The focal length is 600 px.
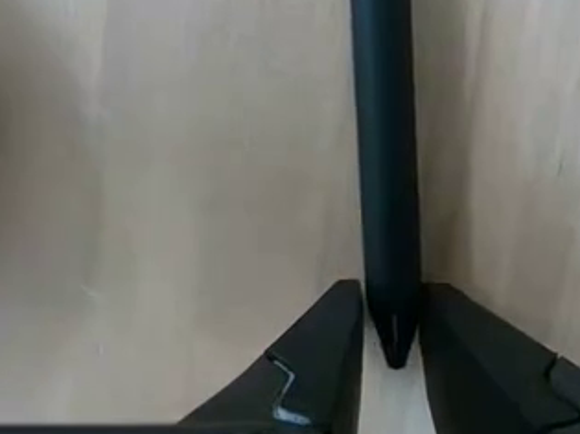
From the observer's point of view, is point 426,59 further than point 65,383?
No

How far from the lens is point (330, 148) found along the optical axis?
0.10 meters

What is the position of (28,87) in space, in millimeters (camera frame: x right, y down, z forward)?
(-47, -23, 111)

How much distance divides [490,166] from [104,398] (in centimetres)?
8.5

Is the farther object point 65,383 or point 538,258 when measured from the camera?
point 65,383

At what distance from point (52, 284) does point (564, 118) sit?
97 mm

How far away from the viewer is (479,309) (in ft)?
0.29

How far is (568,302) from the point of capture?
0.10 m

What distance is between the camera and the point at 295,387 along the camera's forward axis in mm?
66

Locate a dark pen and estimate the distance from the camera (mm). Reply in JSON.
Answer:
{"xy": [383, 91], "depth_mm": 90}

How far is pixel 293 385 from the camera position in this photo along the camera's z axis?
0.07m

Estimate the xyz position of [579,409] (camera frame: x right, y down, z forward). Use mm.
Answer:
(30, 20, 59)

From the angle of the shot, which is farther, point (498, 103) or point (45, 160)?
point (45, 160)

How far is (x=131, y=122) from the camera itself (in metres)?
0.11

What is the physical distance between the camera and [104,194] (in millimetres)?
112

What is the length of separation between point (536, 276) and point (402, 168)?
3.0 cm

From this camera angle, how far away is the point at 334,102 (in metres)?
0.10
